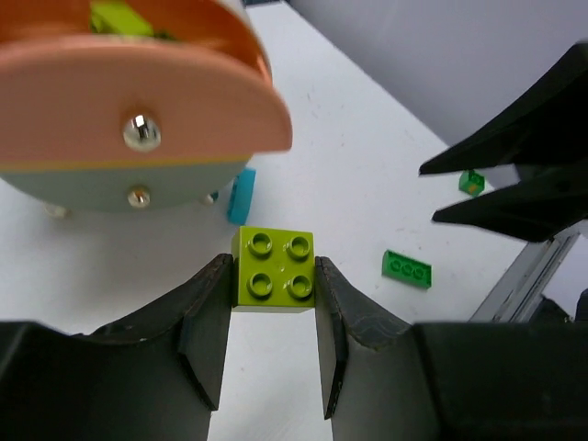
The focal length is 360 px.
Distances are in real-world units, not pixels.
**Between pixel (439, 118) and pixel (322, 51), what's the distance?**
about 10.3 inches

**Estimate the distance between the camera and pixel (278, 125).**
about 9.7 inches

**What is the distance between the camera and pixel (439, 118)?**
about 27.3 inches

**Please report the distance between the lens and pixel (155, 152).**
about 8.9 inches

